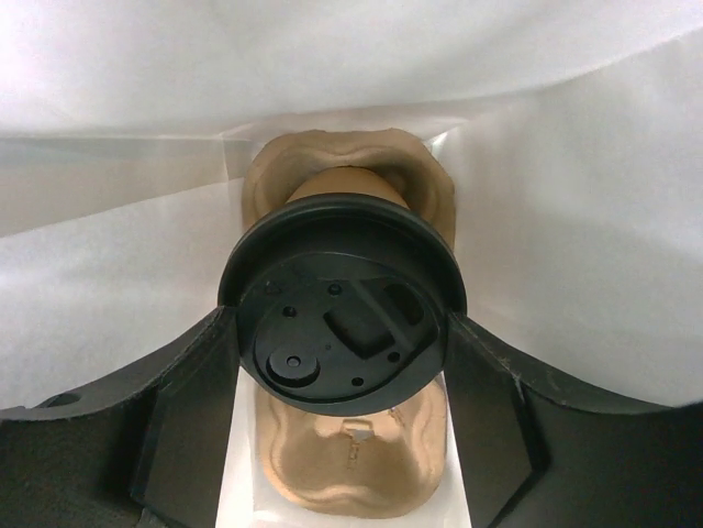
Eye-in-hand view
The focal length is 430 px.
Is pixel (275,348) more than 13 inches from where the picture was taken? nope
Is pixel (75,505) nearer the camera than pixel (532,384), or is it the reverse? pixel (75,505)
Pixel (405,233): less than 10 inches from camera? yep
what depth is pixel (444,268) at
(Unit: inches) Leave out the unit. 5.6
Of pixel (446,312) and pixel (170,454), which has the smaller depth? pixel (170,454)
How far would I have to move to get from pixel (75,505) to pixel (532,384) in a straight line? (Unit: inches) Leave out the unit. 3.1
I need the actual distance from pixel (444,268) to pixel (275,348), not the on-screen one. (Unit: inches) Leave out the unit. 2.5
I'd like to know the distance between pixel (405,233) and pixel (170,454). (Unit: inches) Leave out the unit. 3.5
